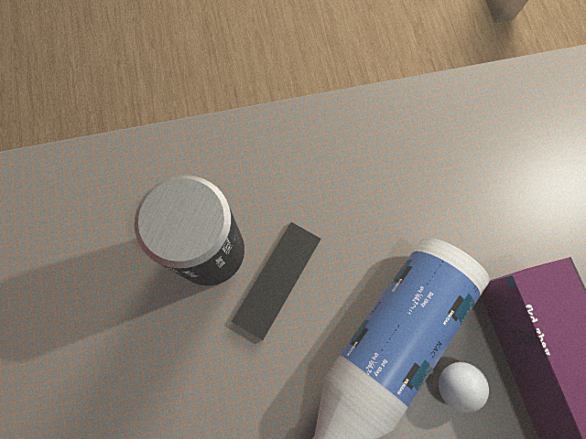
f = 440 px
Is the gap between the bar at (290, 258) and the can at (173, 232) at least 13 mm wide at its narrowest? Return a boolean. True
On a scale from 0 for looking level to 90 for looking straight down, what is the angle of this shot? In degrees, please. 75 deg.
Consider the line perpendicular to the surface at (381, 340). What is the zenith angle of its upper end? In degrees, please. 32 deg.
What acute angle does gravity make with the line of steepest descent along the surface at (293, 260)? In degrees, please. 90 deg.
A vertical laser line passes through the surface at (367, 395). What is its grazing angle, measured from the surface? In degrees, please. 83 deg.
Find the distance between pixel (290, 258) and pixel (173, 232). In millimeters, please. 141 mm.
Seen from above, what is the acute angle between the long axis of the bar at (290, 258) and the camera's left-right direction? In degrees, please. 60 deg.
